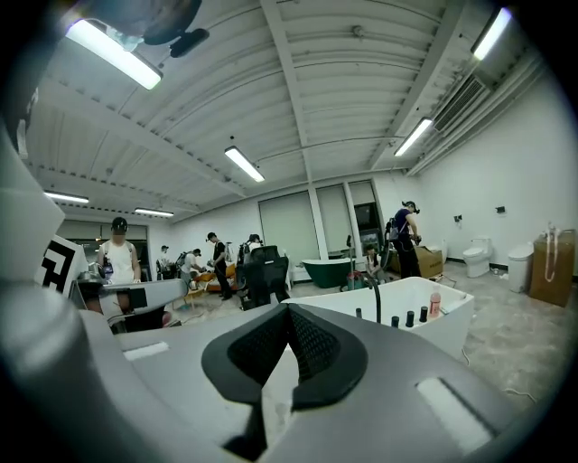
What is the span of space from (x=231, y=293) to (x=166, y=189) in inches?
123.97

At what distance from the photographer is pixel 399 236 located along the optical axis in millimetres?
1838

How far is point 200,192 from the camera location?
3.264m

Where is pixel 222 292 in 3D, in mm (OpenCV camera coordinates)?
(-1719, 1518, 3159)

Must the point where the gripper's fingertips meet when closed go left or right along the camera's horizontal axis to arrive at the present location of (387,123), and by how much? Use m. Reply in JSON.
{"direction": "right", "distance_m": 1.770}

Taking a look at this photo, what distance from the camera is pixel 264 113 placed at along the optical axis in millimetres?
1480

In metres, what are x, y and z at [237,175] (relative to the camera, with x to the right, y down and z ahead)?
(-1.231, -1.361, 2.962)

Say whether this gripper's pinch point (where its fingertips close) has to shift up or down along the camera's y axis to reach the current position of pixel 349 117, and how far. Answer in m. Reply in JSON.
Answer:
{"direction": "up", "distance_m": 1.891}

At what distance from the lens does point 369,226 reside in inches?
141.02

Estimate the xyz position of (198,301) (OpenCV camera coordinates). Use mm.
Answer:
(-2322, 1732, 2893)

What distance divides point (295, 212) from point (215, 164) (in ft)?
7.850

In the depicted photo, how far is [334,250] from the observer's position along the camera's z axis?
3.662 metres

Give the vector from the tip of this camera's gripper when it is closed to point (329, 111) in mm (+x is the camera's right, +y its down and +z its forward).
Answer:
(589, -1836, 1454)

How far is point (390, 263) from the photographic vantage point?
2956 millimetres

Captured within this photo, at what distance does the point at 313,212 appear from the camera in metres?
3.687

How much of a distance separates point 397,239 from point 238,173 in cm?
338.8

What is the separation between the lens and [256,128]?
173.0 centimetres

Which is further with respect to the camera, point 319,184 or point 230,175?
point 319,184

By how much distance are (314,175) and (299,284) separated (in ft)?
9.873

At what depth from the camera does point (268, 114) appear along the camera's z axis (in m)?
1.512

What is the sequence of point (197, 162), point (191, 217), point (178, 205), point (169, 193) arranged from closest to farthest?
point (197, 162)
point (169, 193)
point (178, 205)
point (191, 217)

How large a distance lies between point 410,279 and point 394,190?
3.248 m

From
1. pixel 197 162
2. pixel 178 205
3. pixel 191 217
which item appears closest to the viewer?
pixel 197 162

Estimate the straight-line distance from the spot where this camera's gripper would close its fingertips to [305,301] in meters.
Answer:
1.335

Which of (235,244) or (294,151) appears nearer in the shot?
(294,151)

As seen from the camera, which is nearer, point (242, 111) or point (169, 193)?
point (242, 111)

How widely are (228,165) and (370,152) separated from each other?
3238 millimetres
